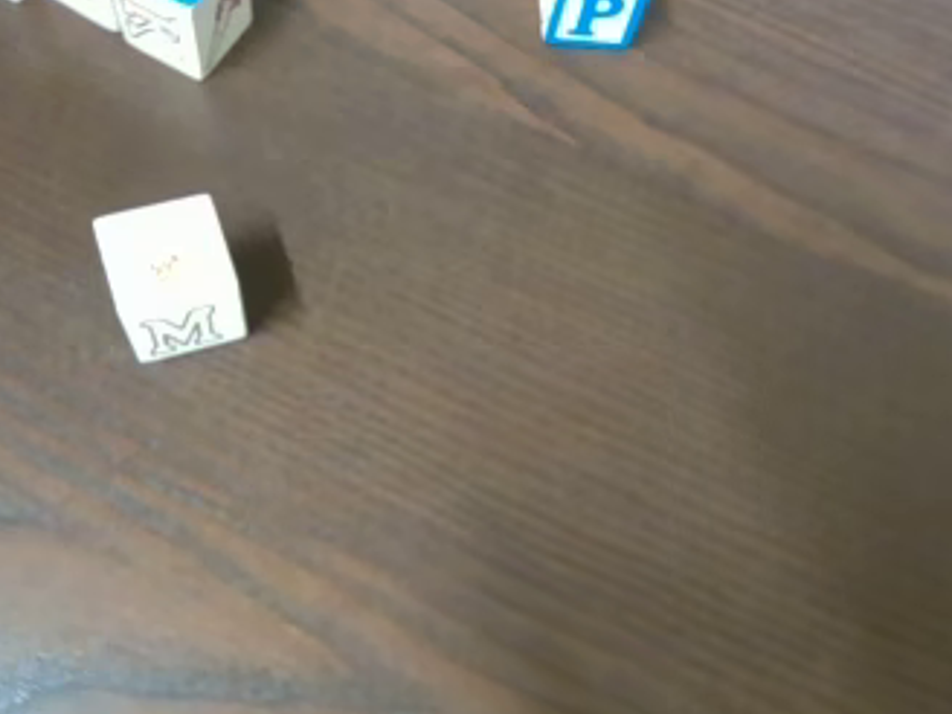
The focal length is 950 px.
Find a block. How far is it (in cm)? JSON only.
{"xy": [163, 245], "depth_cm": 23.9}
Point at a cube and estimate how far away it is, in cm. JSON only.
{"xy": [187, 44], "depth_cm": 27.5}
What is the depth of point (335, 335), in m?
0.270
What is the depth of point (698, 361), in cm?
28.5
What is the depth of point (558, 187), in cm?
29.6
